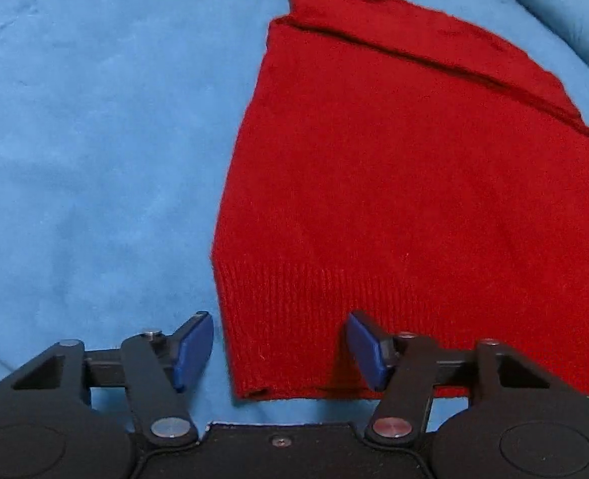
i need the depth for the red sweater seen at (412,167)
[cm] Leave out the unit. 25.4
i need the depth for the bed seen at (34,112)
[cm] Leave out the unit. 21.3
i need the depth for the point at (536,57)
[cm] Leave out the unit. 53.2
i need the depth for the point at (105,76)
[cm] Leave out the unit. 24.6
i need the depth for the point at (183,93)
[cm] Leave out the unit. 25.1
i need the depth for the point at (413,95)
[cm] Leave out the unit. 31.4
